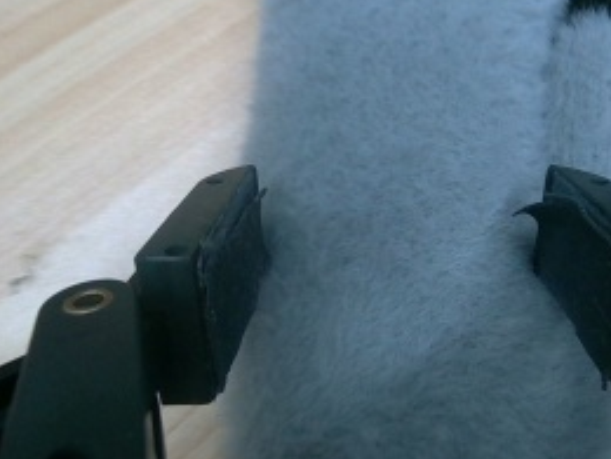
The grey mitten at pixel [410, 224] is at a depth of 12.0 centimeters.
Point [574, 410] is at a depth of 10.0 centimeters.
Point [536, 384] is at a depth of 10.2 centimeters.
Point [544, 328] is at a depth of 10.7 centimeters.
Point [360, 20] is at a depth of 14.2 centimeters.
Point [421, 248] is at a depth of 11.7 centimeters.
